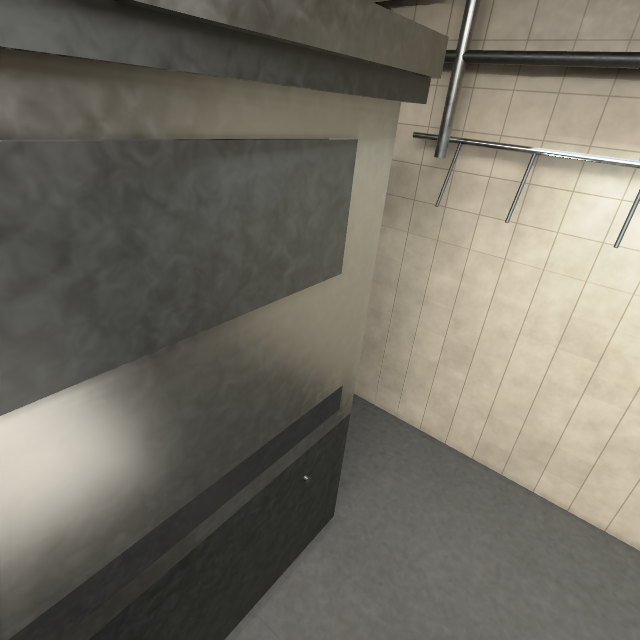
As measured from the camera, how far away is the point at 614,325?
7.187 ft

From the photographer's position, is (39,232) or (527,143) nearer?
(39,232)

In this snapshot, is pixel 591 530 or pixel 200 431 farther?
pixel 591 530

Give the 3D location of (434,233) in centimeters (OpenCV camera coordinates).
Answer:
(75.9, -57.3, 265.6)

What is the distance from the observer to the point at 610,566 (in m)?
2.392

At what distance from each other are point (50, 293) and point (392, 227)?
2.412 m

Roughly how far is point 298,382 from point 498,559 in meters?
1.816

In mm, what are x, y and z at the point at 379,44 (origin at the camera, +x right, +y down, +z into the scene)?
(158, -733, 1067)

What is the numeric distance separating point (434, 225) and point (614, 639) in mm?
2450

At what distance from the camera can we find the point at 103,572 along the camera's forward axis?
1.110 metres

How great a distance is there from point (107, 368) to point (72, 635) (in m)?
0.830

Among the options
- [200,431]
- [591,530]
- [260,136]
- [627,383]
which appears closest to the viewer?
[260,136]

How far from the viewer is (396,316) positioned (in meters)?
3.057

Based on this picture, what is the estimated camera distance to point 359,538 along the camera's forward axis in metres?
2.407

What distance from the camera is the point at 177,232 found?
2.897 feet

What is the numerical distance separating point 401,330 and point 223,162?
7.742ft

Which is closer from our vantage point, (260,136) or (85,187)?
(85,187)

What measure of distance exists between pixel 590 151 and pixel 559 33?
22.84 inches

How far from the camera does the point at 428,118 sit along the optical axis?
96.14 inches

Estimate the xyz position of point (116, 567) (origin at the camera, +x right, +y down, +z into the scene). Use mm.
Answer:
(-581, 706, 1144)

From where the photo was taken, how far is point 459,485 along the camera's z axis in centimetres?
281.8

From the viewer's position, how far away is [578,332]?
2.313 m

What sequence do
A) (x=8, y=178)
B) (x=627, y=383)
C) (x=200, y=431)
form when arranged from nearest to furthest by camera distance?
(x=8, y=178) → (x=200, y=431) → (x=627, y=383)
